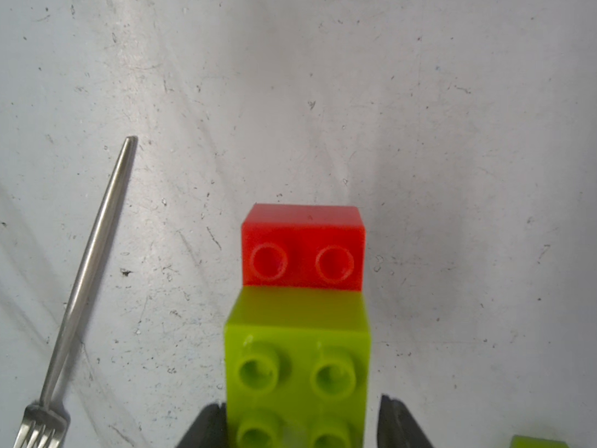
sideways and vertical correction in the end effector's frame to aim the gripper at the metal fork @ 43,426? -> Move 16.3 centimetres left and 12.6 centimetres down.
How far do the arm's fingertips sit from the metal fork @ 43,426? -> I'd put it at 22.3 centimetres.
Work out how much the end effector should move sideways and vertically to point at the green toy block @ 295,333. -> Jog 0.2 centimetres left and 3.2 centimetres up.
